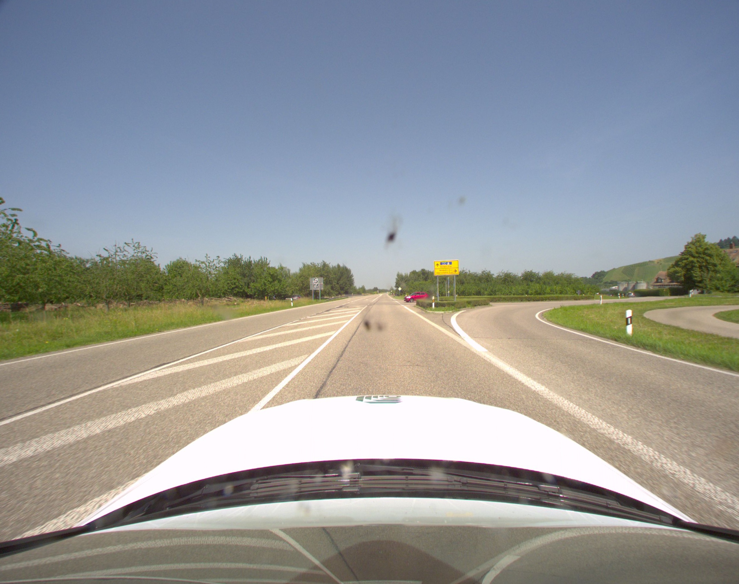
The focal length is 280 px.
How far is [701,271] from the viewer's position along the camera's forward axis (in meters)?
58.1

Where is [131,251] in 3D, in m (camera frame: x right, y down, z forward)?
(-26.10, -4.14, 29.65)

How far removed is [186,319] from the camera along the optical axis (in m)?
16.6

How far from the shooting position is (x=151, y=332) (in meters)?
11.3

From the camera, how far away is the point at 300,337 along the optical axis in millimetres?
9532

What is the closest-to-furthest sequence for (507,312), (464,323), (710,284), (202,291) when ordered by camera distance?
(464,323) < (507,312) < (202,291) < (710,284)

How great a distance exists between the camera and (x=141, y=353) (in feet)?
24.3

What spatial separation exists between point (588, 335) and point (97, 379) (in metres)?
13.0

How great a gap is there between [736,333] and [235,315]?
24896mm

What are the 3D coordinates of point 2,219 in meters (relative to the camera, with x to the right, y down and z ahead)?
(-20.47, -3.84, 15.19)

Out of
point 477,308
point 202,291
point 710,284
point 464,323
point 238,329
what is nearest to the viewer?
point 238,329

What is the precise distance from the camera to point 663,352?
6634 mm

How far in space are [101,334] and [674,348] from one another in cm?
1873

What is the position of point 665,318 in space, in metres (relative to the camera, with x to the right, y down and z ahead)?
(16.88, 1.62, 16.04)

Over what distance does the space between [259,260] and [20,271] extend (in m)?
40.1

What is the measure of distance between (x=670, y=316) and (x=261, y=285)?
1850 inches

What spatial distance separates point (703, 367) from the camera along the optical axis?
5.30 m

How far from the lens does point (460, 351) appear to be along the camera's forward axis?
23.3ft

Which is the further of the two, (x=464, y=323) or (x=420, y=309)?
(x=420, y=309)

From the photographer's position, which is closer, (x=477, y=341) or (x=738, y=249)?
(x=477, y=341)

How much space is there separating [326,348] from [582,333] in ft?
28.9

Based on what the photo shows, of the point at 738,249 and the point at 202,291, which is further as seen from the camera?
the point at 738,249

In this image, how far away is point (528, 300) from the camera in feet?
118
